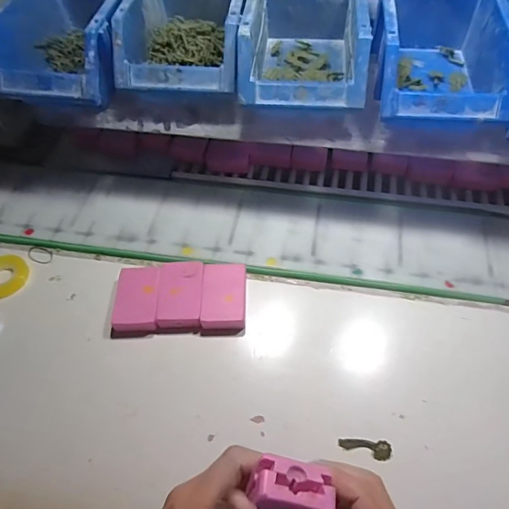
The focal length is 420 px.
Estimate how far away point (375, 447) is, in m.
0.361
